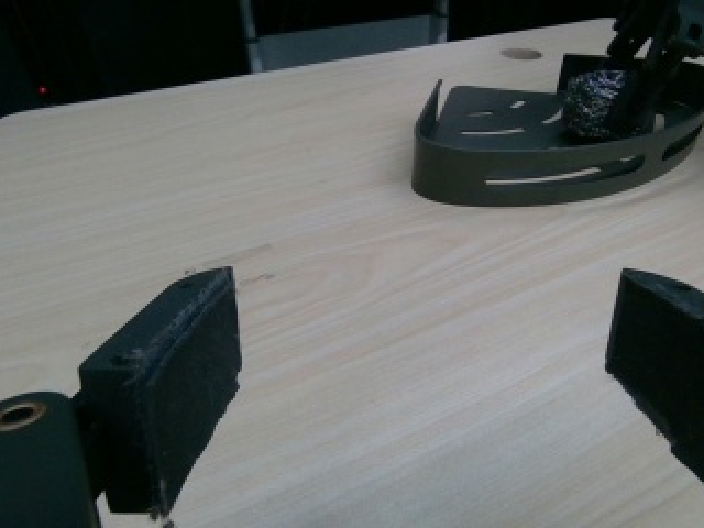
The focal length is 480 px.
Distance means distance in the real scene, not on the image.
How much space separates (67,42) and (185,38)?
0.956 ft

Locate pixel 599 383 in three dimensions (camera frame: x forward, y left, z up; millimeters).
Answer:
(205, -110, -53)

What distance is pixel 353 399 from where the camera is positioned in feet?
0.68

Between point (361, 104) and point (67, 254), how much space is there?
0.28m

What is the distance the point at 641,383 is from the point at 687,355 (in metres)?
0.01

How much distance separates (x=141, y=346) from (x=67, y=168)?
0.37 m

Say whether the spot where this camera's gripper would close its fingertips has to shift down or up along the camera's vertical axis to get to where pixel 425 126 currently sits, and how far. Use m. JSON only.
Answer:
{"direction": "up", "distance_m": 0.110}

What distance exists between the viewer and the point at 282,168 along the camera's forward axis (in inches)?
14.39

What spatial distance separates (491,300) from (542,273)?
0.125 ft

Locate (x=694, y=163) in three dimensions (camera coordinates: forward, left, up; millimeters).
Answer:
(344, -260, 76)

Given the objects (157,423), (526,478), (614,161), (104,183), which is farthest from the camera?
(104,183)

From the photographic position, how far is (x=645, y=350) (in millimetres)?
87

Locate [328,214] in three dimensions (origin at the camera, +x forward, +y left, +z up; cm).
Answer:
(31.5, 1.4, 3.2)

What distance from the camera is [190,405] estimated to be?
7.9 cm

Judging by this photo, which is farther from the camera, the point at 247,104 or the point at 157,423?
the point at 247,104

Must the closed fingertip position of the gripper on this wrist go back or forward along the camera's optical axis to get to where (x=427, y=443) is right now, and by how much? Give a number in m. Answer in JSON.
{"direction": "forward", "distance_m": 0.077}

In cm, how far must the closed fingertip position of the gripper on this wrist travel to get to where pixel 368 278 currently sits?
15.4

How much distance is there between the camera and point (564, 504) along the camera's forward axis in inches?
6.59

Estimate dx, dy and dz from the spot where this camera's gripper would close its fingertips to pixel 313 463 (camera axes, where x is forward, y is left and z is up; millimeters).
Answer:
(74, 32, -70)

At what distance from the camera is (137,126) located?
434mm

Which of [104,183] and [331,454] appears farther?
[104,183]

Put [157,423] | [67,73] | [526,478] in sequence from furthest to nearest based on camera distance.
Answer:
[67,73], [526,478], [157,423]

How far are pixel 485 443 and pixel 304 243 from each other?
15.8cm

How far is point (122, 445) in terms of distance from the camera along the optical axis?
6.9 cm

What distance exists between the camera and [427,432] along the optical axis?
193 millimetres

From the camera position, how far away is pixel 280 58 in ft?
4.72

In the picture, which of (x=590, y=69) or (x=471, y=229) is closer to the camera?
(x=471, y=229)
